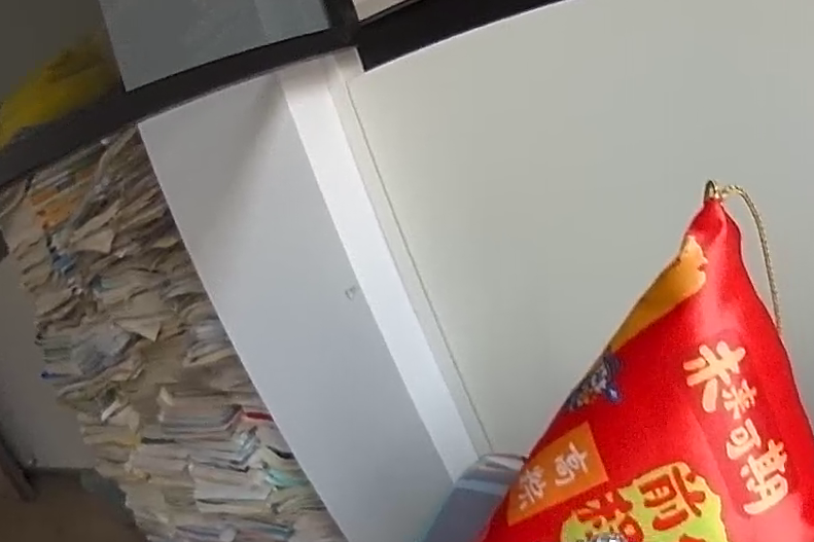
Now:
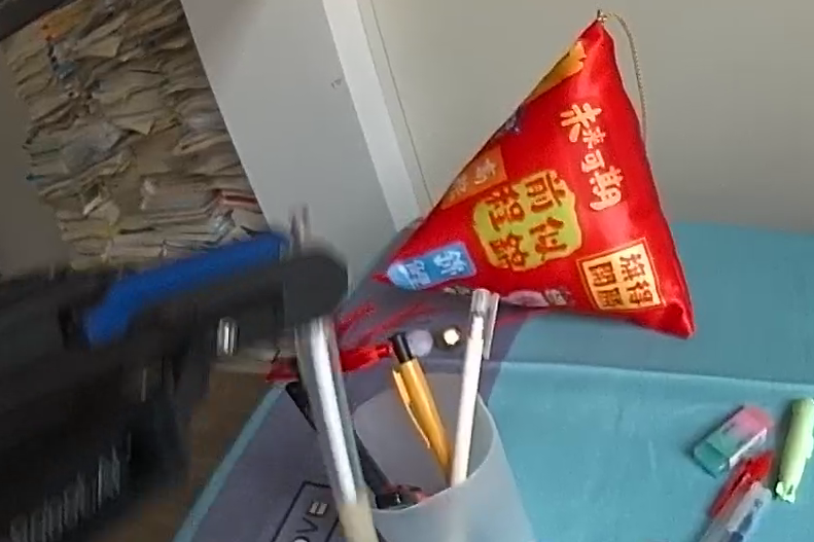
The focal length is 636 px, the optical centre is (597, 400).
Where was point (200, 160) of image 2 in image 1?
[212, 374]
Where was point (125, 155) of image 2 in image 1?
[136, 361]
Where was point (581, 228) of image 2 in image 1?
out of view
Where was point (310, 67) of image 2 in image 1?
[316, 272]
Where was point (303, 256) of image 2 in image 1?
moved
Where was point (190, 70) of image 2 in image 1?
[187, 272]
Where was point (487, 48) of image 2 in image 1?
[530, 236]
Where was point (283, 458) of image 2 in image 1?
out of view
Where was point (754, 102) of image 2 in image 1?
out of view
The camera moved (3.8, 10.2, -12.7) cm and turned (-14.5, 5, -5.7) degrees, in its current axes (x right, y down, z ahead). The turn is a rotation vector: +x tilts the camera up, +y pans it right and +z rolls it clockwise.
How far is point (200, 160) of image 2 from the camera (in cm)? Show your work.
Same point in image 1: (212, 374)
Lens distortion: too large to triangulate
Depth by eye ≈ 85.8 cm
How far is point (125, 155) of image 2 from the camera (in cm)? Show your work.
Same point in image 1: (136, 361)
Lens distortion: too large to triangulate
Depth by eye ≈ 89.8 cm
